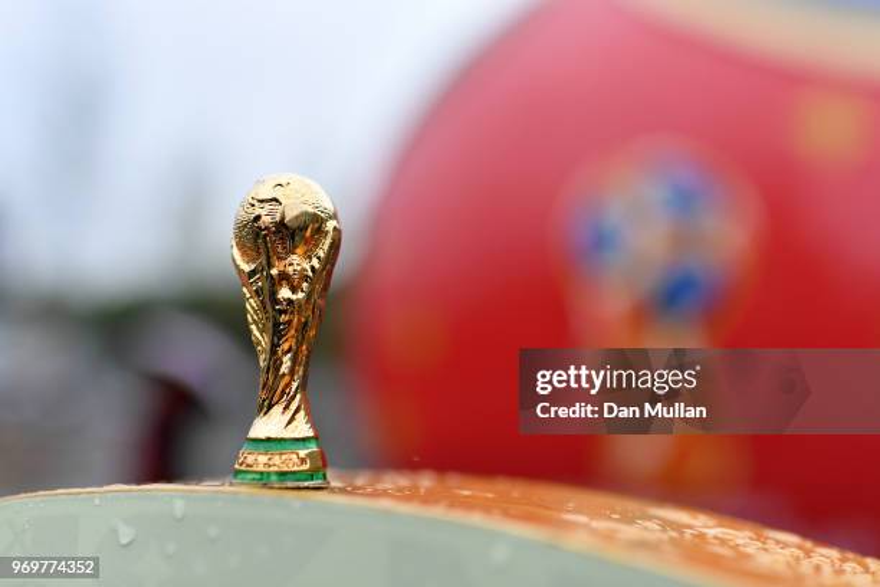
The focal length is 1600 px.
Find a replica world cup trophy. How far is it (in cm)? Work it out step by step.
Location: (283, 321)
Endpoints: (281, 485), (286, 174)
Apparent size = √((286 - 281)² + (485 - 174)²) = 311 px
True size ≈ 7.2 cm
Distance = focal length · true size / apparent size = 1600 · 7.2 / 311 = 37.0 cm
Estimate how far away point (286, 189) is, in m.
0.37
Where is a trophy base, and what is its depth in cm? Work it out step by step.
Location: (281, 463)
Endpoints: (236, 462), (325, 465)
Apparent size = √((325 - 236)² + (465 - 462)²) = 89 px
True size ≈ 2.0 cm
Distance = focal length · true size / apparent size = 1600 · 2.0 / 89 = 36.0 cm
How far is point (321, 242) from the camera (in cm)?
37.1
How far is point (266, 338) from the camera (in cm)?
37.9
